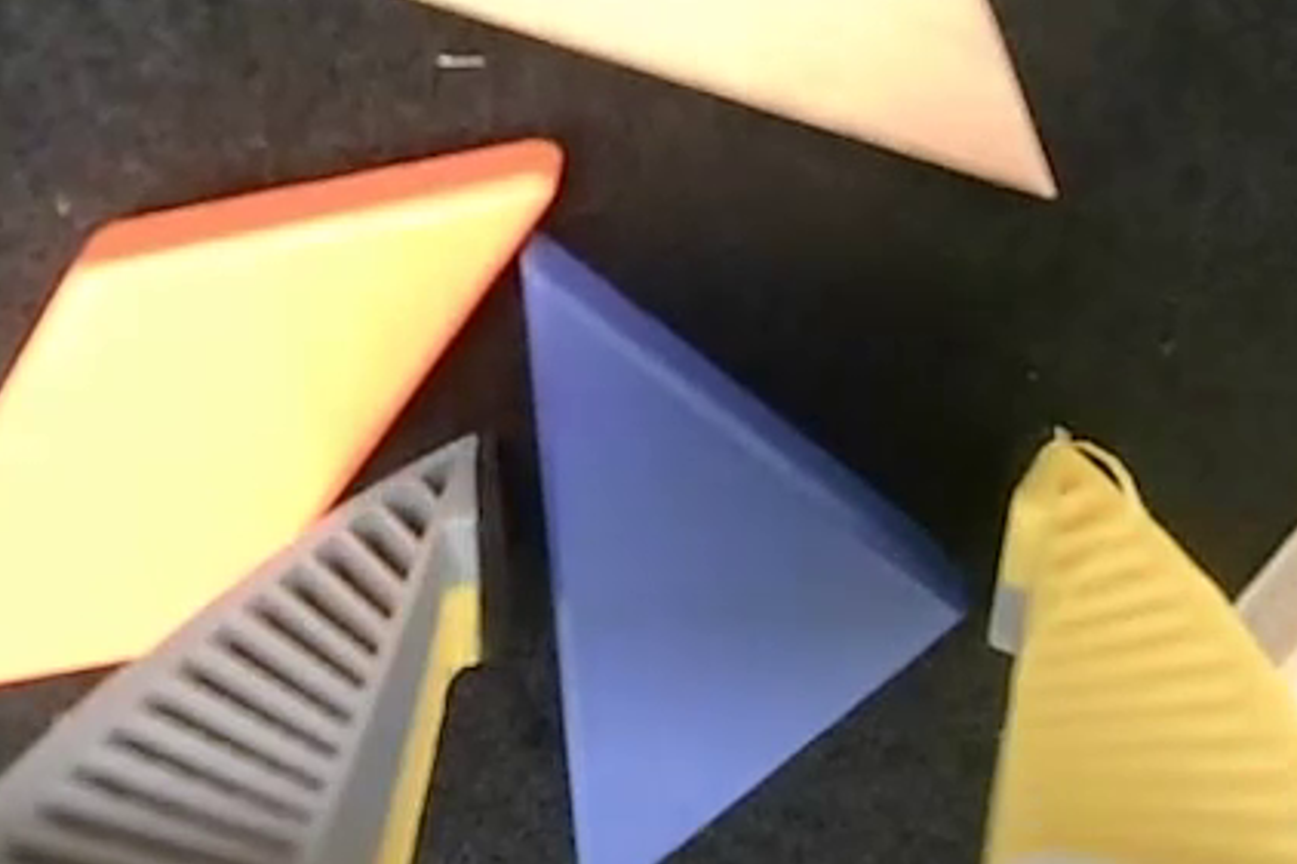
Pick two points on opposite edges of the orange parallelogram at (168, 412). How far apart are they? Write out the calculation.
Real size ≈ 2.4 cm
Endpoints: (42, 320), (312, 518)
Apparent size = √((312 − 42)² + (518 − 320)²) = 335 px
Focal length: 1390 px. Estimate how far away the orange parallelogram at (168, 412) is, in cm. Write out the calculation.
Depth = focal length × real size / apparent size = 1390 × 2.4 / 335 = 10.0 cm
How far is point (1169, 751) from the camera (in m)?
0.09
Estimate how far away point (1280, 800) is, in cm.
8.3
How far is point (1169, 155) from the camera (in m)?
0.10
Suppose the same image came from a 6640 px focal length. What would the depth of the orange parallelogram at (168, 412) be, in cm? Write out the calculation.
Depth = focal length × real size / apparent size = 6640 × 2.4 / 335 = 47.6 cm
